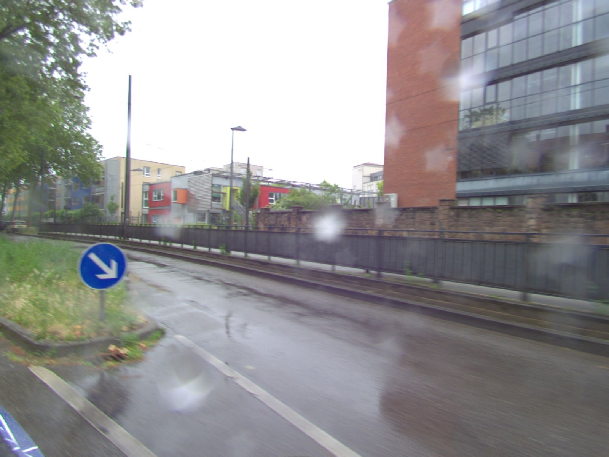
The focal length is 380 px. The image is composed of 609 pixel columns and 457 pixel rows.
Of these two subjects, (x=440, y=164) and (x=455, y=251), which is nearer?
(x=455, y=251)

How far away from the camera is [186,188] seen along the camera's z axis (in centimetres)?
4671

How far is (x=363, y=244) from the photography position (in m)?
8.34

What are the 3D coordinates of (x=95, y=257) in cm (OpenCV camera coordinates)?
(-434, 59, 783)

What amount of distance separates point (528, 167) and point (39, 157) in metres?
50.9

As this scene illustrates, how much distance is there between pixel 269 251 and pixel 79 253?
15.9 feet

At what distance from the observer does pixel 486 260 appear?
6105 mm

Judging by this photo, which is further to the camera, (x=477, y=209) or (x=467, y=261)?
(x=477, y=209)

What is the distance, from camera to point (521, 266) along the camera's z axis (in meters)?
5.74

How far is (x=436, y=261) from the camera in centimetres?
683

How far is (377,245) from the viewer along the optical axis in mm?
7965

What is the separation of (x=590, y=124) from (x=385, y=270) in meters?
21.3

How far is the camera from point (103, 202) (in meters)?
67.5

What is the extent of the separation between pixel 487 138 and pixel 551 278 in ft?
64.4

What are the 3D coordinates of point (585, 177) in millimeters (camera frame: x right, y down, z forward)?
(14058, -2486, 19123)

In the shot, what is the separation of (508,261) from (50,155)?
49.6m

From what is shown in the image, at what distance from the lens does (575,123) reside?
19.6m

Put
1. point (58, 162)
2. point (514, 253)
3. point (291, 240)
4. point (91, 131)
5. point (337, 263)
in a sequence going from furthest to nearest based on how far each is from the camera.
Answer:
point (58, 162) → point (91, 131) → point (291, 240) → point (337, 263) → point (514, 253)

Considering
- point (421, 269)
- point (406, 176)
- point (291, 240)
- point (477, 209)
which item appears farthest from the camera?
point (406, 176)

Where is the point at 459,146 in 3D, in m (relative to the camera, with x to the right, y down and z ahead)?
(9.66, -4.98, 23.82)

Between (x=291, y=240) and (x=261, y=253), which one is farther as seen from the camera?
(x=261, y=253)

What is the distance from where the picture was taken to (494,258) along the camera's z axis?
602cm

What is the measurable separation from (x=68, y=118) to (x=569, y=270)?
677cm
